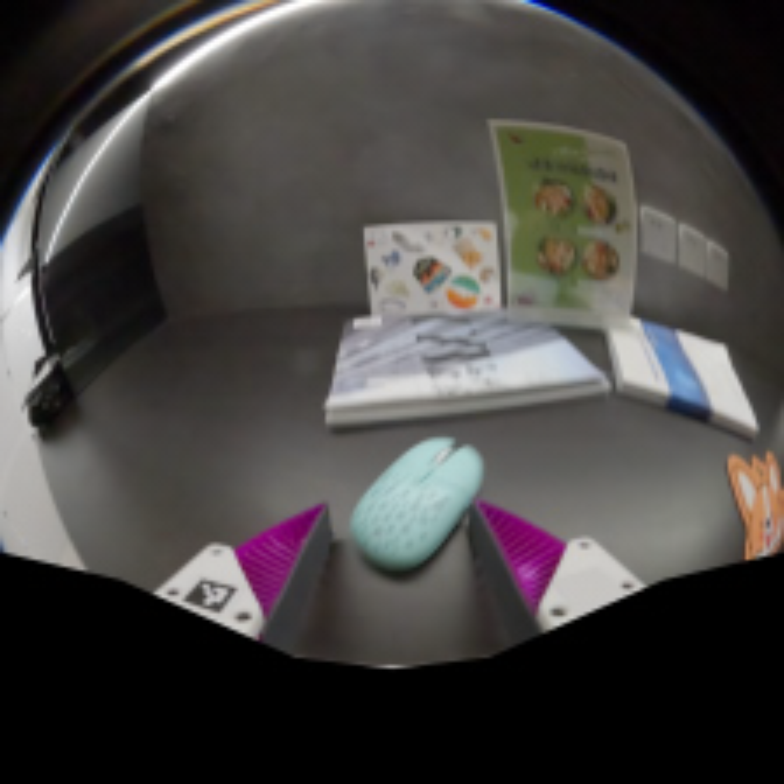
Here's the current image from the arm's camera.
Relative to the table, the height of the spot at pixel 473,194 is twenty centimetres.
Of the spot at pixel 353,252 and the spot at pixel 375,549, the spot at pixel 353,252 is higher.
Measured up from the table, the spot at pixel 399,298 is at four centimetres.
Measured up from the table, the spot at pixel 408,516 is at five centimetres.
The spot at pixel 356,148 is thirty centimetres above the table.
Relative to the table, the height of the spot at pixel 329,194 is twenty-two centimetres.
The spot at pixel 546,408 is zero centimetres above the table.
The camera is nineteen centimetres above the table.
